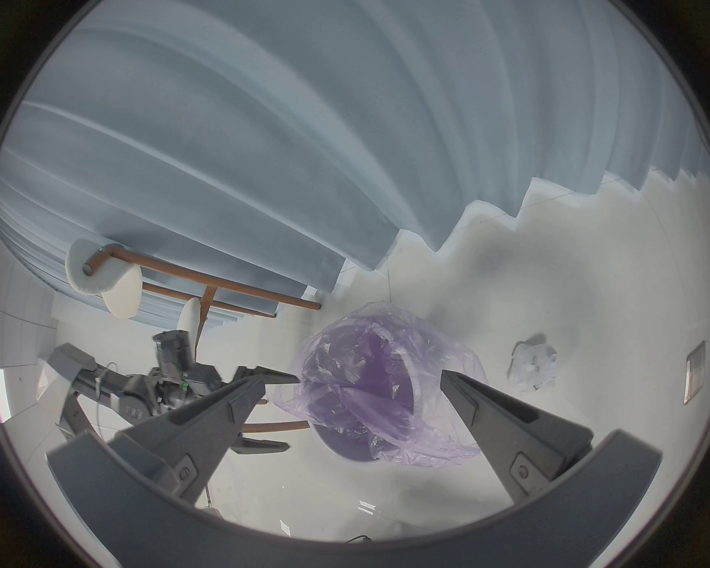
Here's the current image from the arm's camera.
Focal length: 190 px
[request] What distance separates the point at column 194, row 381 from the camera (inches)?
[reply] 6.6 in.
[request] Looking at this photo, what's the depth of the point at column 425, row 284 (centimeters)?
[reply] 48.2 cm.
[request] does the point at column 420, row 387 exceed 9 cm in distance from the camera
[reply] Yep.
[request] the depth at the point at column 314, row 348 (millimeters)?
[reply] 332 mm.
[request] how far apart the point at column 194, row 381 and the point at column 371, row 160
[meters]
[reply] 0.344 m.
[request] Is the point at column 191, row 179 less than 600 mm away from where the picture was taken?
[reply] Yep.
